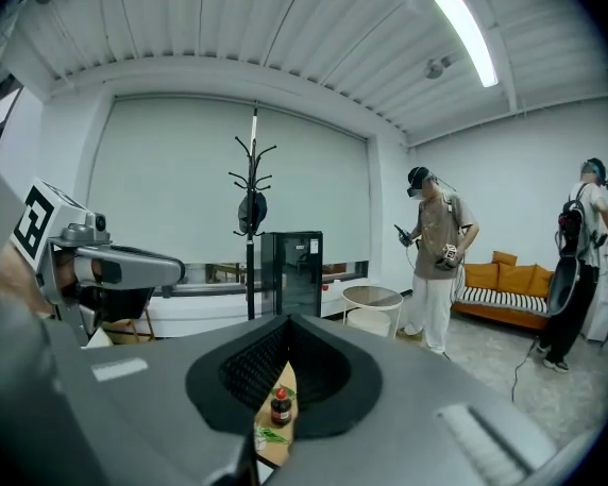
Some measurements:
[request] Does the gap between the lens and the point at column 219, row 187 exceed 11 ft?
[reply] no
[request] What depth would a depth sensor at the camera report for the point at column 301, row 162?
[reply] 5.9 ft
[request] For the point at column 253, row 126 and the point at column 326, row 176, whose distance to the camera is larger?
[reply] the point at column 326, row 176
